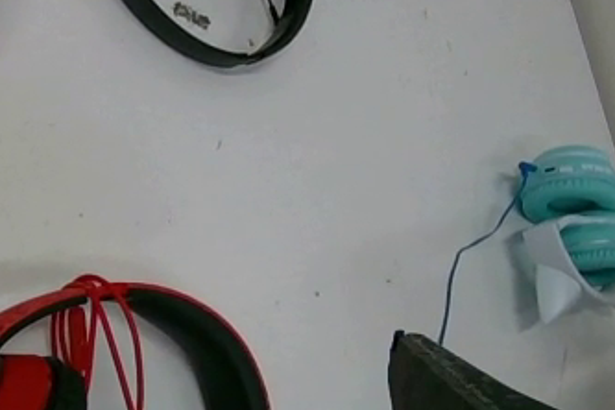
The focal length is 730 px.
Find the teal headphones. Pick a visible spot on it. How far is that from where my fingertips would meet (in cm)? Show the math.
Where the fingertips would meet: pixel (188, 340), depth ≈ 14.9 cm
Teal headphones: pixel (573, 180), depth ≈ 60.6 cm
Forward = object depth - fingertip depth = 60.6 - 14.9 = 45.7 cm
Right of the fingertips ≈ 30.5 cm
Down from the fingertips ≈ -8.4 cm
Straight-line distance = sqrt(forward^2 + right^2 + down^2) = sqrt(45.7^2 + 30.5^2 + (-8.4)^2) = 55.6 cm
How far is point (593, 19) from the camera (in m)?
0.812
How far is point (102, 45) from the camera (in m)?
0.425
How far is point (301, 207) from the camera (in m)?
0.494
